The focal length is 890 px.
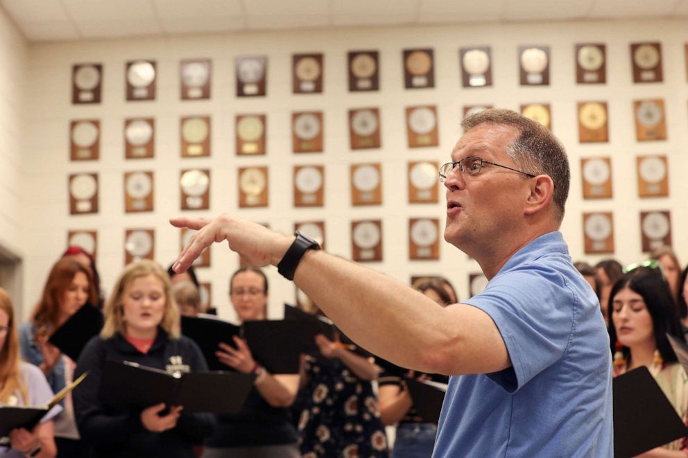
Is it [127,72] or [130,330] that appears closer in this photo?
[130,330]

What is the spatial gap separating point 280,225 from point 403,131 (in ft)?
4.15

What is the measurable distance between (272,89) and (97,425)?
162 inches

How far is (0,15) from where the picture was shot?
6.90 metres

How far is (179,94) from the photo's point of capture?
7.46 metres

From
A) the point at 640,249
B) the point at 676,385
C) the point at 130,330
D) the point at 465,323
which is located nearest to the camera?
the point at 465,323

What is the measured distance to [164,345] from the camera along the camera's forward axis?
13.9 ft

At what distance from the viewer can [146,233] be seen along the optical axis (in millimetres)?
7258

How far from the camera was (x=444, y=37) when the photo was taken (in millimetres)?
7398

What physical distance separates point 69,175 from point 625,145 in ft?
15.0

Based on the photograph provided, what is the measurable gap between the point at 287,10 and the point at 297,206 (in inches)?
62.1

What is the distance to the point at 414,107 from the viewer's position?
24.0 ft

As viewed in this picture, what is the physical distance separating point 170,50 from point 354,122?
1673 mm

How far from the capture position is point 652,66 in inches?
288

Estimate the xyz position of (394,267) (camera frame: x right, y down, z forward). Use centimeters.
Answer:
(40, 30, 709)

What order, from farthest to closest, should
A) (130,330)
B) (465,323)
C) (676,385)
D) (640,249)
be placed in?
1. (640,249)
2. (130,330)
3. (676,385)
4. (465,323)

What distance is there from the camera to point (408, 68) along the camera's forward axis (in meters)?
7.38

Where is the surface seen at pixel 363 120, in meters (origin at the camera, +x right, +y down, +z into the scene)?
(0.16, -0.89, 7.31)

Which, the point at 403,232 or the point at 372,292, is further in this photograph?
the point at 403,232

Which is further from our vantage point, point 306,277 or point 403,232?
point 403,232

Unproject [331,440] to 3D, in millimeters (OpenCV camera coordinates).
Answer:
(-64, 1115, 4707)

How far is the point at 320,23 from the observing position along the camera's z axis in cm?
739

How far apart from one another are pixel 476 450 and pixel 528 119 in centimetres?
69
